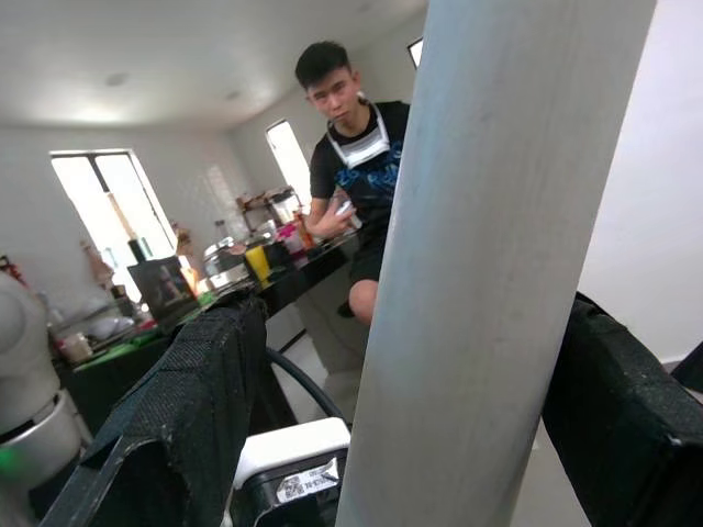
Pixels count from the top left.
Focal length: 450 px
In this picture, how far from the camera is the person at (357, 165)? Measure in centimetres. about 125.6 centimetres
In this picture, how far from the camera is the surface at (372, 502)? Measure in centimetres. about 8.3 centimetres
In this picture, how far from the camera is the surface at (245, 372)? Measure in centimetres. about 8.7 centimetres
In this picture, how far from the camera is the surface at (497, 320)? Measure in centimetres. about 6.8 centimetres
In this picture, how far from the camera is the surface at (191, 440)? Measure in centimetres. about 6.3 centimetres
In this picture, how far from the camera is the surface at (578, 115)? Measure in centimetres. about 6.3 centimetres
